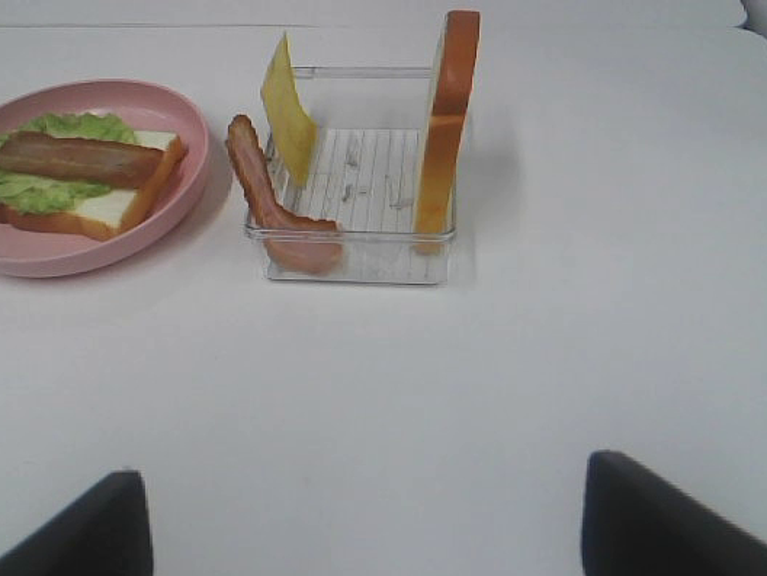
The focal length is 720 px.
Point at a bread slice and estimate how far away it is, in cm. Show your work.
Location: (456, 57)
Opposite edges: (428, 119), (463, 125)
Span in the image = √((463 - 428)² + (125 - 119)²) = 36 px
Real span ≈ 2.0 cm
Depth = focal length × real span / span in the image = 720 × 2.0 / 36 = 40.0 cm
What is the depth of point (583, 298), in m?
0.463
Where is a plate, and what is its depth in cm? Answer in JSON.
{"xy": [3, 248], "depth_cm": 50.9}
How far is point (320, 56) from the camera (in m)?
0.664
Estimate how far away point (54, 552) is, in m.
0.090
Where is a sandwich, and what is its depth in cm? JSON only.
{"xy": [87, 175], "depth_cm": 51.6}
